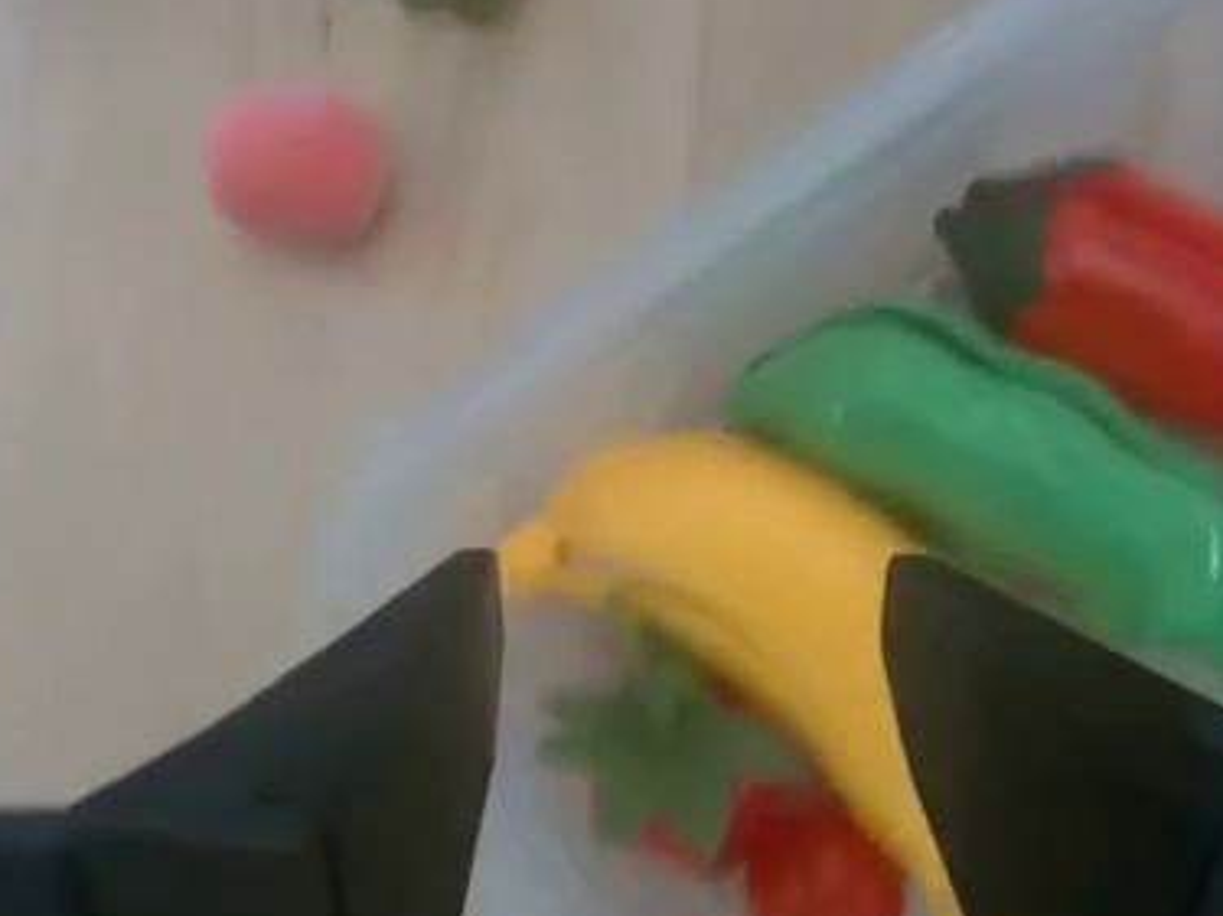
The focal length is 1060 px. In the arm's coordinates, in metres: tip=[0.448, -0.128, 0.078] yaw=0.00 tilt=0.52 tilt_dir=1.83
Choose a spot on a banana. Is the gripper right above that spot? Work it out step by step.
Banana: pixel (751, 604)
Spot straight below the gripper: (700, 628)
Gap right in the picture ≈ 0.007 m
Gap up in the picture ≈ 0.003 m
Picture right, in the arm's axes = (cos(yaw), sin(yaw)) = (cos(0.00), sin(0.00)) = (1.000, 0.000)
Picture up, in the arm's axes = (-sin(yaw), cos(yaw)) = (0.000, 1.000)
Move = gap right * picture right + gap up * picture up = 0.007 * (1.000, 0.000) + 0.003 * (0.000, 1.000) = (0.007, 0.003) m
Target = tip + move = (0.448, -0.128) + (0.007, 0.003) = (0.455, -0.125) m
Distance to move = sqrt(0.007^2 + 0.003^2) = 0.008 m
Lined up (within 0.02 m)? 0.008 < 0.02, so yes
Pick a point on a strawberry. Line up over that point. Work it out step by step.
Strawberry: pixel (663, 744)
Spot straight below the gripper: (700, 628)
Gap right in the picture ≈ -0.006 m
Gap up in the picture ≈ -0.018 m
Picture right, in the arm's axes = (cos(yaw), sin(yaw)) = (cos(0.00), sin(0.00)) = (1.000, 0.000)
Picture up, in the arm's axes = (-sin(yaw), cos(yaw)) = (0.000, 1.000)
Move = gap right * picture right + gap up * picture up = -0.006 * (1.000, 0.000) + (-0.018) * (0.000, 1.000) = (-0.006, -0.018) m
Target = tip + move = (0.448, -0.128) + (-0.006, -0.018) = (0.442, -0.146) m
Distance to move = sqrt((-0.006)^2 + (-0.018)^2) = 0.019 m
Lined up already (within 0.02 m)? 0.019 < 0.02, so yes
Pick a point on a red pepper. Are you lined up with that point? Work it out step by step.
Red pepper: pixel (1208, 343)
Spot straight below the gripper: (700, 628)
Gap right in the picture ≈ 0.075 m
Gap up in the picture ≈ 0.041 m
Picture right, in the arm's axes = (cos(yaw), sin(yaw)) = (cos(0.00), sin(0.00)) = (1.000, 0.000)
Picture up, in the arm's axes = (-sin(yaw), cos(yaw)) = (0.000, 1.000)
Move = gap right * picture right + gap up * picture up = 0.075 * (1.000, 0.000) + 0.041 * (0.000, 1.000) = (0.075, 0.041) m
Target = tip + move = (0.448, -0.128) + (0.075, 0.041) = (0.523, -0.087) m
Distance to move = sqrt(0.075^2 + 0.041^2) = 0.085 m
Lined up (within 0.02 m)? 0.085 >= 0.02, so no
